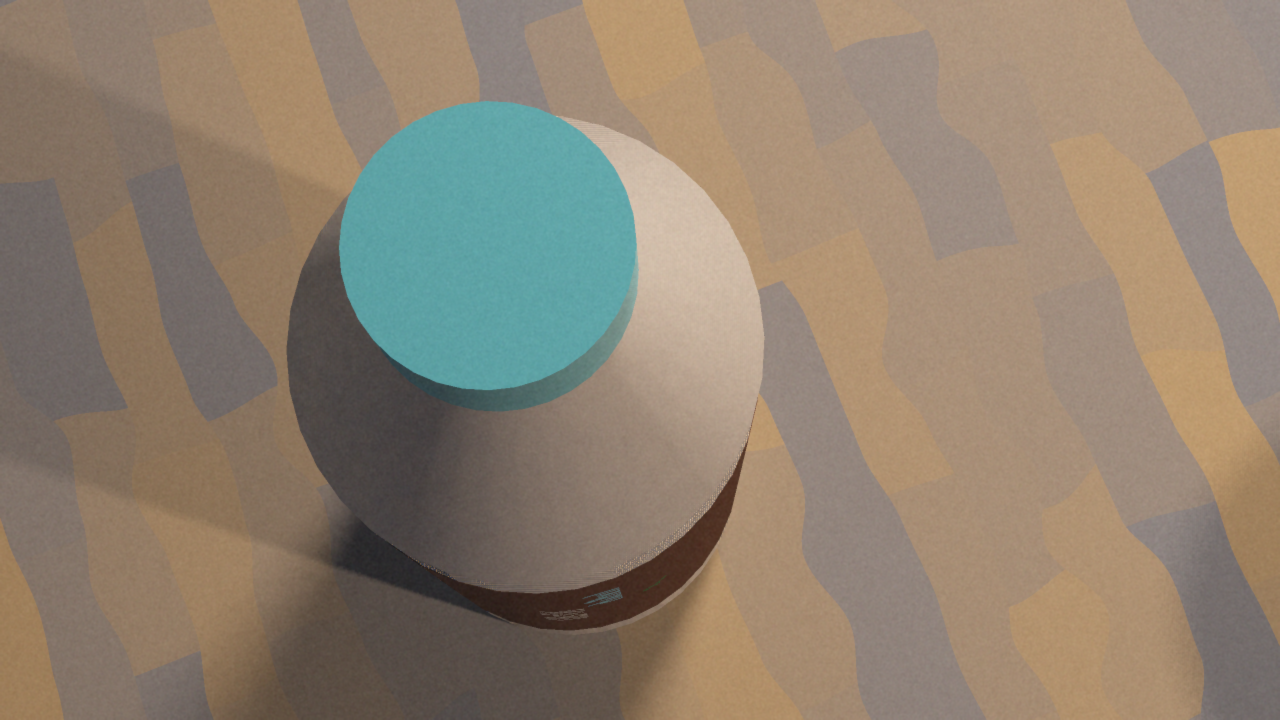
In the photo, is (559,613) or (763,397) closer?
(559,613)

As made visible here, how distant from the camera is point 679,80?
1.236 ft

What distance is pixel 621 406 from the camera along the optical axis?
223mm

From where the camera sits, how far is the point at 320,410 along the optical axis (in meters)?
0.240

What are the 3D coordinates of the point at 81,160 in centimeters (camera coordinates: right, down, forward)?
(-10.6, -3.8, 37.6)

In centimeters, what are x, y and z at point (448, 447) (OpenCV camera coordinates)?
(-2.2, 1.0, 22.3)

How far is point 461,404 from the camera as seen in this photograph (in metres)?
0.208

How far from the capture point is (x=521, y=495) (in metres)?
0.229

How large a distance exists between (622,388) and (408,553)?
0.133 feet

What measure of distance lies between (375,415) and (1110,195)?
0.189m

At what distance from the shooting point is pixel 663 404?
229mm

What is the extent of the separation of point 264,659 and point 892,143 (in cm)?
15.0

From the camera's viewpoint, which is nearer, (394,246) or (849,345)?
(394,246)

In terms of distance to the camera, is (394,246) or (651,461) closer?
(394,246)

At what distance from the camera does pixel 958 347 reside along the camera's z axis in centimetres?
36.6

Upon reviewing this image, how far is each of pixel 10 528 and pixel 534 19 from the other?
136mm

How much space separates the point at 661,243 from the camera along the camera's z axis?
0.752 ft
